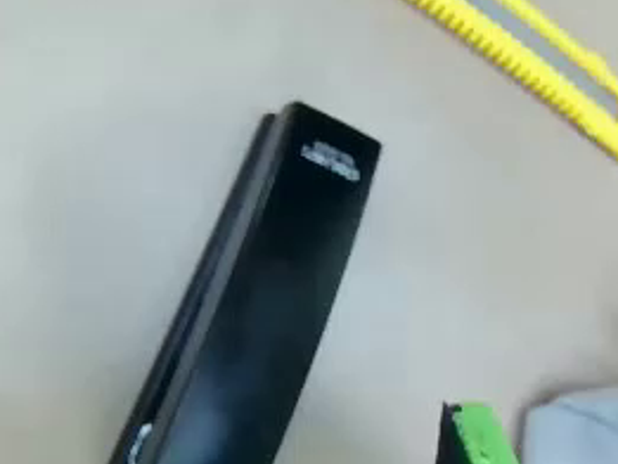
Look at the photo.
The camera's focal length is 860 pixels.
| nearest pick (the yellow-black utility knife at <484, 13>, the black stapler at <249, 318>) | the black stapler |
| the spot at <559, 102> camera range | 28.3 cm |
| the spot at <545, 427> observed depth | 27.8 cm |
